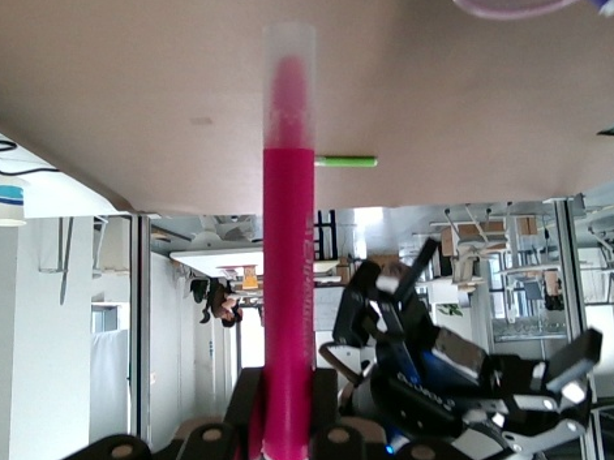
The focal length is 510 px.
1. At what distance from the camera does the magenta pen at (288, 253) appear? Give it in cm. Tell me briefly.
13.8 centimeters.
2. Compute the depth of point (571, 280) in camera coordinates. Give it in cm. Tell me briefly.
Its depth is about 144.0 centimeters.
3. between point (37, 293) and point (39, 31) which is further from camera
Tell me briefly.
Looks like point (37, 293).
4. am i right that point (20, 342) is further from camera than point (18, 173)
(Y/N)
Y
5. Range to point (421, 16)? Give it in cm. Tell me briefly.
45.5 centimeters, roughly.
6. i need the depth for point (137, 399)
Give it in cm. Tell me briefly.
About 127.2 centimeters from the camera.
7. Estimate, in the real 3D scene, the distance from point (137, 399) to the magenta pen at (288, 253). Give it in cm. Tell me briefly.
That's roughly 127.6 centimeters.
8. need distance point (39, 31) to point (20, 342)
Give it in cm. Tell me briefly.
244.0 centimeters or so.
